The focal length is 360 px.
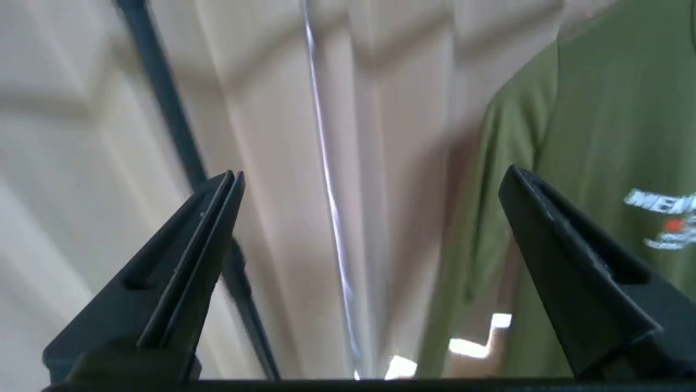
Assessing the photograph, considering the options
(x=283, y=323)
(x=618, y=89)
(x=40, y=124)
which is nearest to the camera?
(x=618, y=89)

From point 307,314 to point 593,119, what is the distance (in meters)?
0.605

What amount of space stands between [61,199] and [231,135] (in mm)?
222

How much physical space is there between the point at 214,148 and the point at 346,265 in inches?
11.97

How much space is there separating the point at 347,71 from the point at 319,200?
0.200m

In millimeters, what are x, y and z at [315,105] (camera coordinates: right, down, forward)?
(-35, -115, 449)

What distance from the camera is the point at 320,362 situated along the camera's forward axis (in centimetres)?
84.5

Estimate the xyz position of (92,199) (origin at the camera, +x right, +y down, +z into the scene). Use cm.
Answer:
(-33.0, 0.6, 45.8)

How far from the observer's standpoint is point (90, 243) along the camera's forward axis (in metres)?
0.477

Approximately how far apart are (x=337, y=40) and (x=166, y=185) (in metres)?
0.287

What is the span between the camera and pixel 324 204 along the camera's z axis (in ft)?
1.781

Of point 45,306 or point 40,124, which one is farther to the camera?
point 45,306

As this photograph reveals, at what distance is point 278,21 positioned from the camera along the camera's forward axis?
393 mm

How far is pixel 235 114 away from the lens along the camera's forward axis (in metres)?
0.475

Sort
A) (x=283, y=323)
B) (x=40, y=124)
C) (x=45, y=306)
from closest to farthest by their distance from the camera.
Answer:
(x=40, y=124)
(x=45, y=306)
(x=283, y=323)

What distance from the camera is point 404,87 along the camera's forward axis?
50.9 cm

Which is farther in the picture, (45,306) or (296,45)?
(45,306)

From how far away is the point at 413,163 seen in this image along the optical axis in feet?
1.932

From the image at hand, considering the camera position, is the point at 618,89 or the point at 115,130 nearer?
the point at 618,89

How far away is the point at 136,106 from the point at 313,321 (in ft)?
1.761

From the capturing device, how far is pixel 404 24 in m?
0.458

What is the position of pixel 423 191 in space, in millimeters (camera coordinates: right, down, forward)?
(143, -8, 627)

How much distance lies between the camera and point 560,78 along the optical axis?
31.5 centimetres
